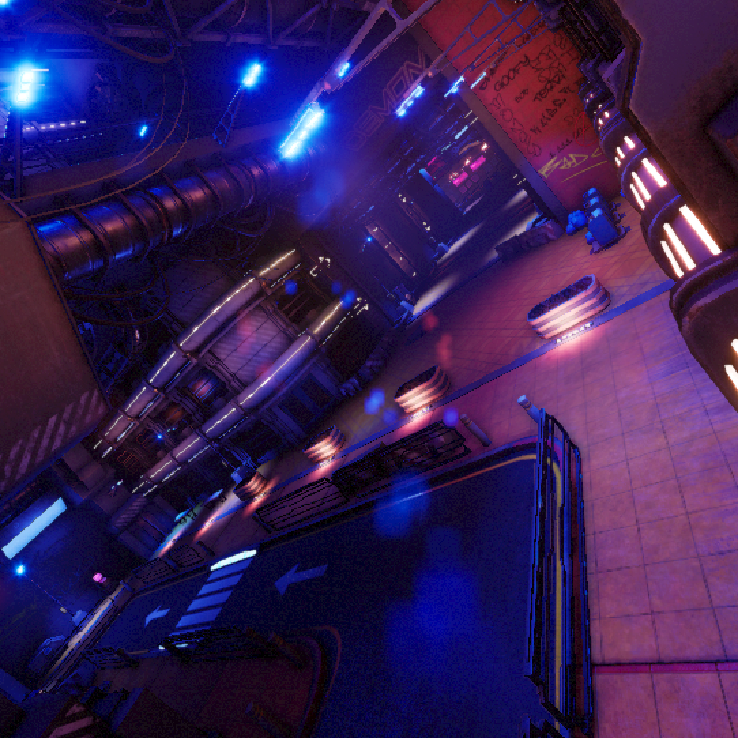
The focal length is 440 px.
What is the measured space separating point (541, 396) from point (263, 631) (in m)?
10.6

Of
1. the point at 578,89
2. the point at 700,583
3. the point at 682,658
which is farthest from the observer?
the point at 578,89

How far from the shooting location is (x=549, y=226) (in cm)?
2044

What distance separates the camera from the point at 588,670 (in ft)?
19.8

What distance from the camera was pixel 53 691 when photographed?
24.5m

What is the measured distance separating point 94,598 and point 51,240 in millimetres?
33001

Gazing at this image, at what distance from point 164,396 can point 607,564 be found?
26684mm

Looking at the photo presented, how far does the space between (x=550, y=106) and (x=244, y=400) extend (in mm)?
20902

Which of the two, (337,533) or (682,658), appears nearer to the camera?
(682,658)

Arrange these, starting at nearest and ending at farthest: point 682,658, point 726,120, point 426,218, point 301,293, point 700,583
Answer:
point 726,120
point 682,658
point 700,583
point 301,293
point 426,218

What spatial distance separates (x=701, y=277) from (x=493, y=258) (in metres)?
26.4

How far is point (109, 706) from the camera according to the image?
9.79 meters

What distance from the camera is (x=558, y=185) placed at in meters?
19.5

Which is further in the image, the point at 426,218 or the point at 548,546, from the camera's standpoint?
the point at 426,218

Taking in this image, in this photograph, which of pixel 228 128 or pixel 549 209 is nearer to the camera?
pixel 228 128

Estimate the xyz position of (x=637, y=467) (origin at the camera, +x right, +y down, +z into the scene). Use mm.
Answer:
(4684, 1693, 7846)

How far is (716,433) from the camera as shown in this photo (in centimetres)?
724

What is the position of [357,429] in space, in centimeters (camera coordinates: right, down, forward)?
(-58, 277, 2064)

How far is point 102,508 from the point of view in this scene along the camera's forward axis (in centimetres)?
3332

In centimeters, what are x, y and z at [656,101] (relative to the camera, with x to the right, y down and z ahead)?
(118, -110, 175)

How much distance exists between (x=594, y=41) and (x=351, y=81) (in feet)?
56.4

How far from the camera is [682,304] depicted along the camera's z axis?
82.6 inches

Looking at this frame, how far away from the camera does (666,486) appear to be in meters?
7.19
